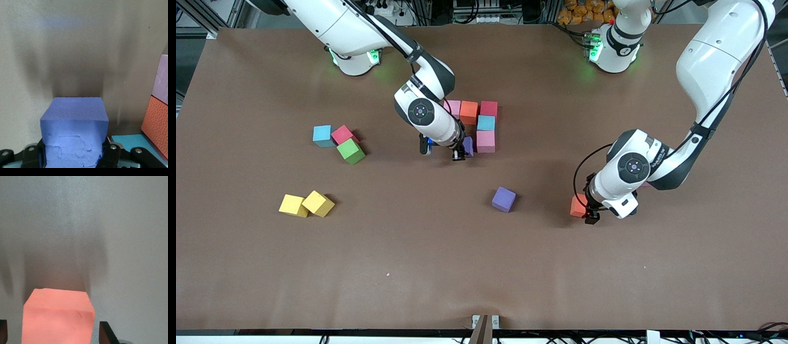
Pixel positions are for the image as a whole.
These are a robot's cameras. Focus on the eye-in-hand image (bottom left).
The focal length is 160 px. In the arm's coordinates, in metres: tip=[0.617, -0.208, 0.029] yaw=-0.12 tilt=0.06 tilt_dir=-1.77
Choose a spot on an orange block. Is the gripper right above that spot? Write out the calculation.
Orange block: at (56, 331)
Where the gripper would land: (53, 329)
Gap right in the image ≈ 0.005 m
Gap up in the image ≈ 0.012 m
Image right, in the arm's axes = (cos(yaw), sin(yaw)) = (cos(-0.12), sin(-0.12)) = (0.993, -0.120)
Image up, in the arm's axes = (-sin(yaw), cos(yaw)) = (0.120, 0.993)
Move = gap right × image right + gap up × image up = 0.005 × (0.993, -0.120) + 0.012 × (0.120, 0.993) = (0.006, 0.011) m
New position = tip + move = (0.617, -0.208) + (0.006, 0.011) = (0.623, -0.197) m
Distance to move = √(0.006² + 0.011²) = 0.013 m
Lined up (within 0.02 m)? 0.013 < 0.02, so yes
